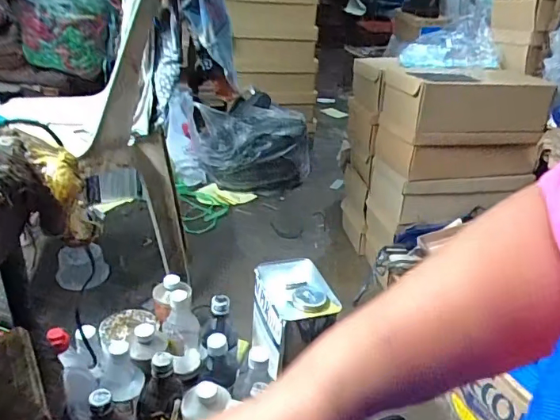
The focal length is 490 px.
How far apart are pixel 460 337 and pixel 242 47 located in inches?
62.64

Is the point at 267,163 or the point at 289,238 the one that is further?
the point at 267,163

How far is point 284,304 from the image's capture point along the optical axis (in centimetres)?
79.0

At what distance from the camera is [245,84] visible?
5.956 ft

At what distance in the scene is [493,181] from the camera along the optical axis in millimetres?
1077

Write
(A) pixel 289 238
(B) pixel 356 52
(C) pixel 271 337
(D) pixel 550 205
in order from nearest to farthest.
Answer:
(D) pixel 550 205
(C) pixel 271 337
(A) pixel 289 238
(B) pixel 356 52

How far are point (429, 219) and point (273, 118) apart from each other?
678 mm

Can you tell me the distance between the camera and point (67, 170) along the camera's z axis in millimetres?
449

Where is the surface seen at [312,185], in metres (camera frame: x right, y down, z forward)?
(0.111, -0.085, 1.677)

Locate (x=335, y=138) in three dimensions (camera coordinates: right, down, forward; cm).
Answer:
(22.7, -29.4, 200.7)

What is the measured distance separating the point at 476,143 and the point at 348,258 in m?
0.477

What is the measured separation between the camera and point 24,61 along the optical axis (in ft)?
5.136

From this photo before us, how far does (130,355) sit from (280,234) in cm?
66.3

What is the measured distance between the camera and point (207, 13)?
814 mm

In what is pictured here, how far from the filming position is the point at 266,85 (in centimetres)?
183.7

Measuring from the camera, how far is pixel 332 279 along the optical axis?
4.314ft

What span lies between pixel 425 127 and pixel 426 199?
16.5 cm

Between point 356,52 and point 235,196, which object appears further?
point 356,52

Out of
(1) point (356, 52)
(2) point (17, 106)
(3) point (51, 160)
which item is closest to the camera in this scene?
(3) point (51, 160)

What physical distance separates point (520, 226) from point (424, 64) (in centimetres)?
94.6

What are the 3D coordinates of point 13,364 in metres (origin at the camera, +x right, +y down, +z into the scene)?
(-0.269, 0.155, 0.493)

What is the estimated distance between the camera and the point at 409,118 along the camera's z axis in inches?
40.05

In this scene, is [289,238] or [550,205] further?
[289,238]
